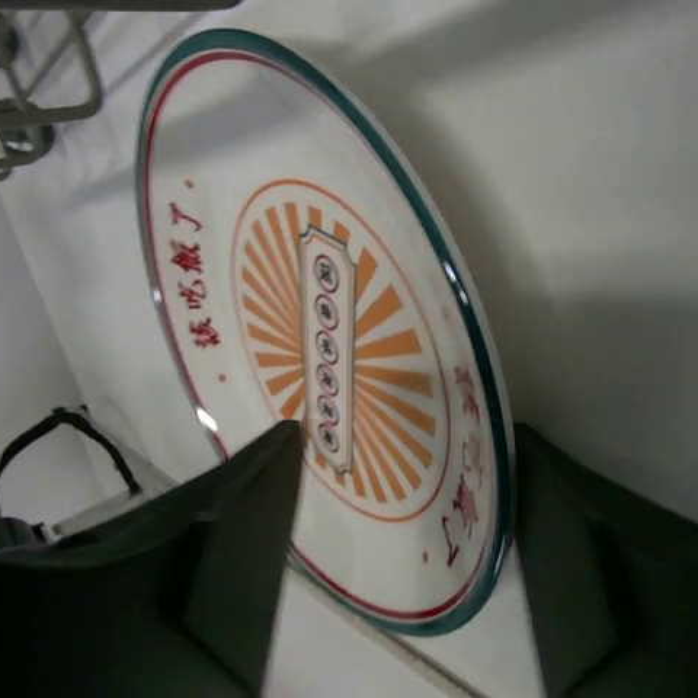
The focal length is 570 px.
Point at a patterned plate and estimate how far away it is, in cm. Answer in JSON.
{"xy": [316, 294], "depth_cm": 17.8}
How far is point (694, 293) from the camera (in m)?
0.097
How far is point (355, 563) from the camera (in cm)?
20.7
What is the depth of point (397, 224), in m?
0.138
